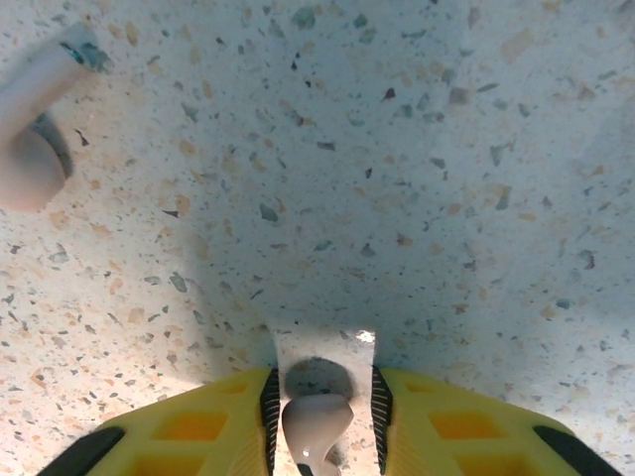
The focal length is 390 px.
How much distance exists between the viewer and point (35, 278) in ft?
0.29

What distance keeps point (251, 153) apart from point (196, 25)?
23 mm

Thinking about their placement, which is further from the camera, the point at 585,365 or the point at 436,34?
the point at 585,365

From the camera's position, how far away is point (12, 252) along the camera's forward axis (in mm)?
86

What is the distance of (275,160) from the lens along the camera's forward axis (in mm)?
73

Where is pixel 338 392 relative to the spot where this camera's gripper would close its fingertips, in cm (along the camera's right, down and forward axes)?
(0.3, 0.2, 0.1)

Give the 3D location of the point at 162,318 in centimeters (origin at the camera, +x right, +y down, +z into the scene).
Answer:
(-3.6, 1.8, 8.9)

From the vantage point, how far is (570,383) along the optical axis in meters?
0.09

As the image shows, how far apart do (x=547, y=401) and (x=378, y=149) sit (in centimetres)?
7.2

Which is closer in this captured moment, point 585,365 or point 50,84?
point 50,84

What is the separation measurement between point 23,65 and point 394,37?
0.07 metres

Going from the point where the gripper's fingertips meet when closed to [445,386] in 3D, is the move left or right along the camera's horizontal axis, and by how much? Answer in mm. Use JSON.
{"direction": "right", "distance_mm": 24}

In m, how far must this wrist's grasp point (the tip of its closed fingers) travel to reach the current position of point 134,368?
0.05

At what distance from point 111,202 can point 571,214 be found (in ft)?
0.30

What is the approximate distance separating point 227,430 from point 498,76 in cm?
7.3

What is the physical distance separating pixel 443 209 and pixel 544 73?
2.8 cm

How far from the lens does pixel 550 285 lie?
0.259 feet

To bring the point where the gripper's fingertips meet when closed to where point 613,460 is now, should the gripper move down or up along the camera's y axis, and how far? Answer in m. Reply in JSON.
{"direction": "down", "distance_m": 0.020}

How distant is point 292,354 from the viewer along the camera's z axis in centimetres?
9.0

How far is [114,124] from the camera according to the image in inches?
2.87

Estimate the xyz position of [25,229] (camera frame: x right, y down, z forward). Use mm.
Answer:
(-64, -3, 83)

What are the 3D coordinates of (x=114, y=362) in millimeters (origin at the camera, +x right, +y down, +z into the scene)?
(-51, 30, 96)

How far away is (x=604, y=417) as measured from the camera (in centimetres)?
9.1

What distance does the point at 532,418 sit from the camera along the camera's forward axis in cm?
6.3
